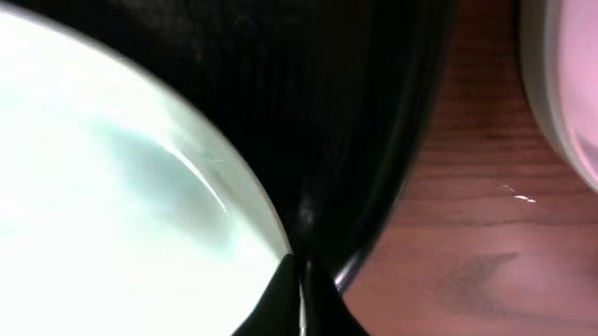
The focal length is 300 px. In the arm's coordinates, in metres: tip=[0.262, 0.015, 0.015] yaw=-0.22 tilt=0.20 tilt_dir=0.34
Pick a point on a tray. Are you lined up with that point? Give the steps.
Tray: at (354, 111)
Going straight down, the gripper lands at: (288, 248)
Offset right in the picture ≈ 0.025 m
Offset up in the picture ≈ 0.048 m
Picture right, in the arm's axes = (cos(yaw), sin(yaw)) = (cos(-0.22), sin(-0.22)) = (0.976, -0.218)
Picture up, in the arm's axes = (-sin(yaw), cos(yaw)) = (0.218, 0.976)
Move = offset right * picture right + offset up * picture up = 0.025 * (0.976, -0.218) + 0.048 * (0.218, 0.976) = (0.035, 0.041) m
New position = tip + move = (0.262, 0.015) + (0.035, 0.041) = (0.297, 0.056) m
Distance to move = sqrt(0.035^2 + 0.041^2) = 0.054 m
Lined up (within 0.02 m)? 0.054 >= 0.02, so no
